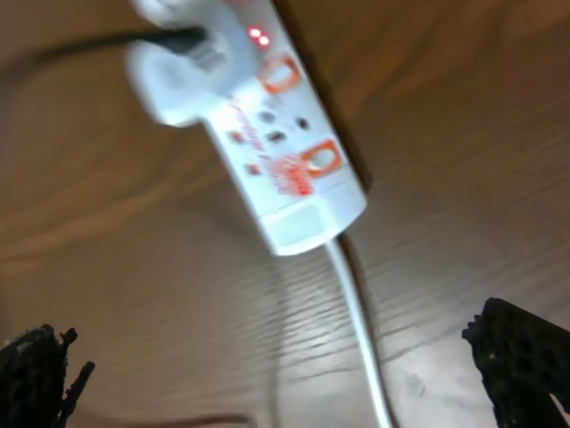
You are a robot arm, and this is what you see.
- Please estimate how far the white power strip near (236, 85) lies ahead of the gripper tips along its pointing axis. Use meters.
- 0.154m.
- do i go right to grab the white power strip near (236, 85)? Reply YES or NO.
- NO.
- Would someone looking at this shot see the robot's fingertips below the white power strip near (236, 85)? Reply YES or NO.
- YES.
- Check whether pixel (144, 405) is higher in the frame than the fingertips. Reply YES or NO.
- NO.
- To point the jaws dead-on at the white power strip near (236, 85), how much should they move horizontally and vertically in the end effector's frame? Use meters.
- Left by 0.010m; up by 0.034m.
